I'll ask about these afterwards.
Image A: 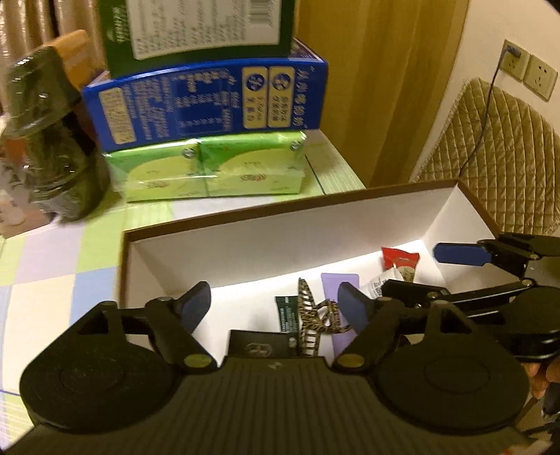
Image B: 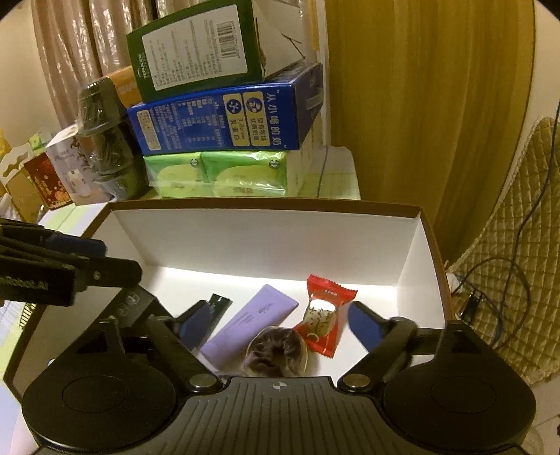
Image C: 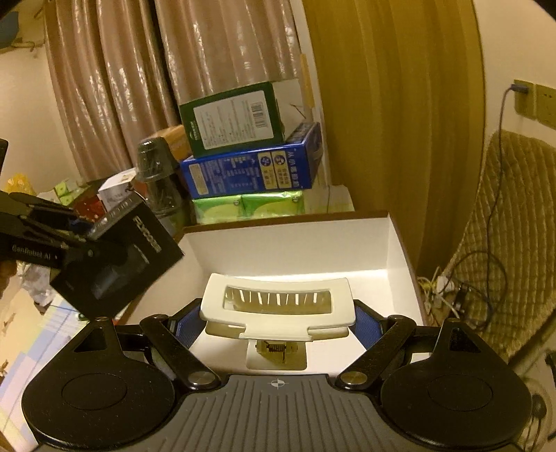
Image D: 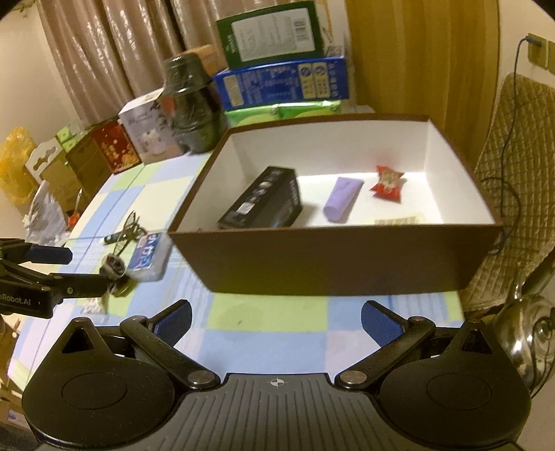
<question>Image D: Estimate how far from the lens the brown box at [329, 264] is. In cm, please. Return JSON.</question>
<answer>{"estimate_cm": 24.9}</answer>
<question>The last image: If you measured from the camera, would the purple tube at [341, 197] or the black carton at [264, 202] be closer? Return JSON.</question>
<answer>{"estimate": "black carton"}</answer>
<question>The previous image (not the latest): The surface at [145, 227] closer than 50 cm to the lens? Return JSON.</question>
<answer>{"estimate": true}</answer>
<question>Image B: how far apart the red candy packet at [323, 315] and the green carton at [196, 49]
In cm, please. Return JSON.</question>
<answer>{"estimate_cm": 34.1}</answer>
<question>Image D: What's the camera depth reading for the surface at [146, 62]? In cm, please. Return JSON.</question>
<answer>{"estimate_cm": 117.2}</answer>
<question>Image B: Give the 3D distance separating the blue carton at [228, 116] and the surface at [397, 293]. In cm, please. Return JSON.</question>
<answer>{"estimate_cm": 29.8}</answer>
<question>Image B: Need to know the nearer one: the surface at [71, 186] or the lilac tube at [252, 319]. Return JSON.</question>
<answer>{"estimate": "lilac tube at [252, 319]"}</answer>
